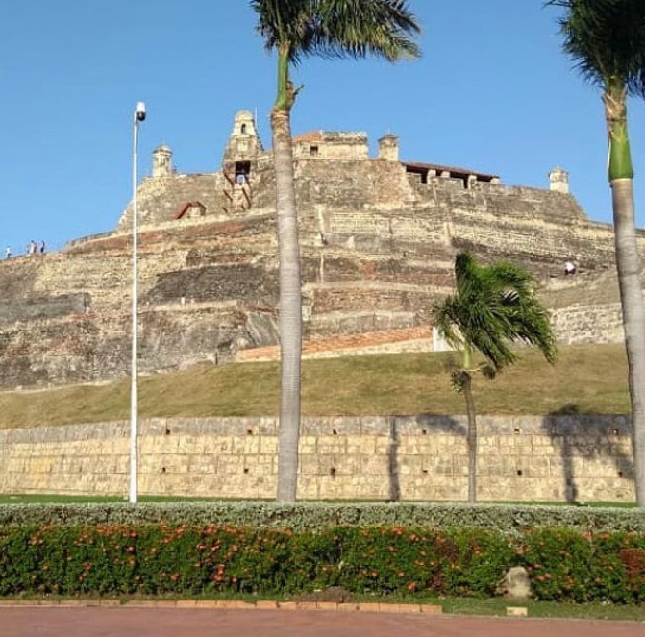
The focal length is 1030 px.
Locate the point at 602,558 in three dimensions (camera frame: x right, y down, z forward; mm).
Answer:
(3656, 3145, 13650)

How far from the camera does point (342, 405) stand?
32318mm

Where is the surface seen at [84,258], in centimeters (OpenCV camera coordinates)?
(-1537, -384, 6576)

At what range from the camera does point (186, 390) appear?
37987 mm

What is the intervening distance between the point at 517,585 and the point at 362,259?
4485 cm

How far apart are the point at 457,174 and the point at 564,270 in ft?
46.5

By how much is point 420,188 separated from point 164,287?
18471 millimetres

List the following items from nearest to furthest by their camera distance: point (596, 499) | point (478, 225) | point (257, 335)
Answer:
1. point (596, 499)
2. point (257, 335)
3. point (478, 225)

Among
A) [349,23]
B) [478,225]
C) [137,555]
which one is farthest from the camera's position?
[478,225]

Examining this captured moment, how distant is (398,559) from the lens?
1409cm

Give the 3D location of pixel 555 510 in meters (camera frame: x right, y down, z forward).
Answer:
(3.51, 2.91, 15.74)

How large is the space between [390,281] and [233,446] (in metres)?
27.6

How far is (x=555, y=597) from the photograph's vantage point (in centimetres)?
1364

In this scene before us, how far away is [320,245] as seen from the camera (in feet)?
195

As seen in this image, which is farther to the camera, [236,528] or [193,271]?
[193,271]

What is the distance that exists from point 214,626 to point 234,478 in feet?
61.5

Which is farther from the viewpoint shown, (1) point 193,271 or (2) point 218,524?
(1) point 193,271

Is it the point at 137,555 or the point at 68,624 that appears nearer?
the point at 68,624

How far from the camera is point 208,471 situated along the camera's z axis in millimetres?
30994

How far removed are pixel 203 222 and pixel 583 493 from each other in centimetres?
4173

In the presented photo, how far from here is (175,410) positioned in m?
35.2

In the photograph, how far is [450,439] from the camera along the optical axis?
28.9 m

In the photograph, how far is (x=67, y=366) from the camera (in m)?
52.8
